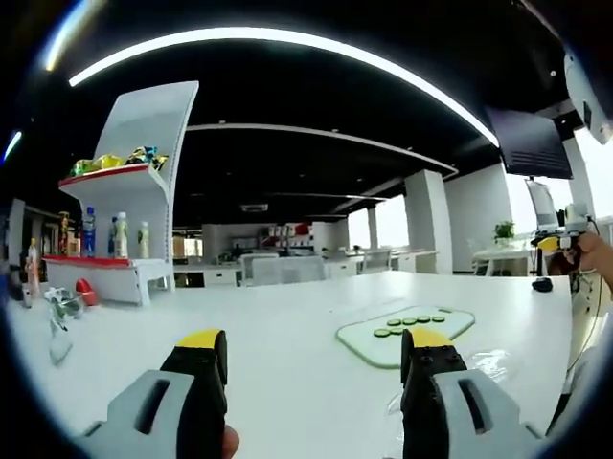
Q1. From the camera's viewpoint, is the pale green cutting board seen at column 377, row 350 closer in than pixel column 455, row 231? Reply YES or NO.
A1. YES

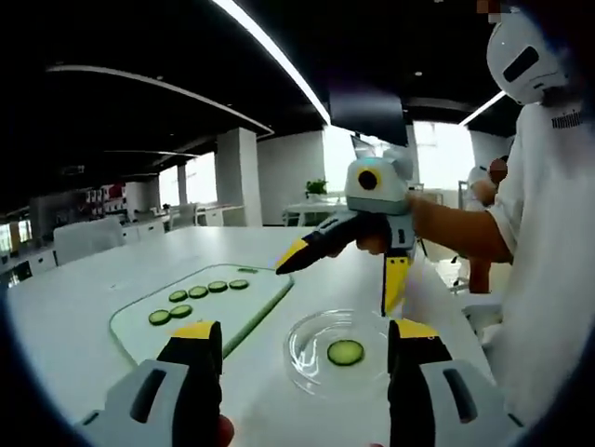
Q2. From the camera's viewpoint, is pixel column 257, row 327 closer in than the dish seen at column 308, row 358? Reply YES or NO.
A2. NO

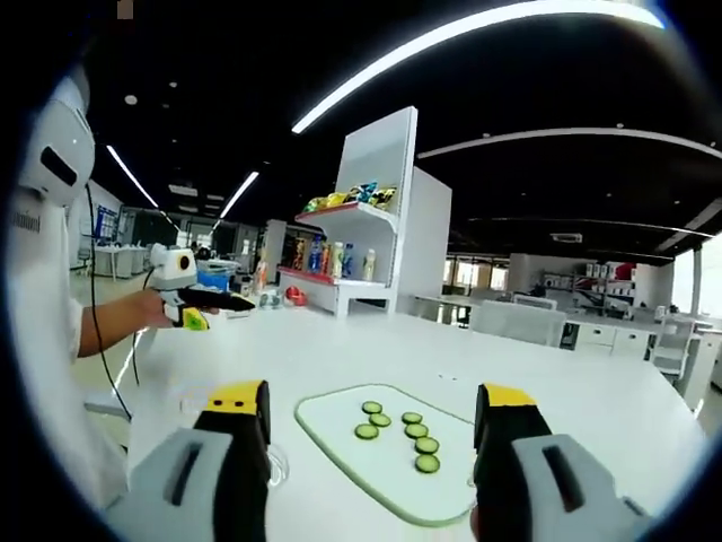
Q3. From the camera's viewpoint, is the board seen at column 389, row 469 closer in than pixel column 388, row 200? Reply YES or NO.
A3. YES

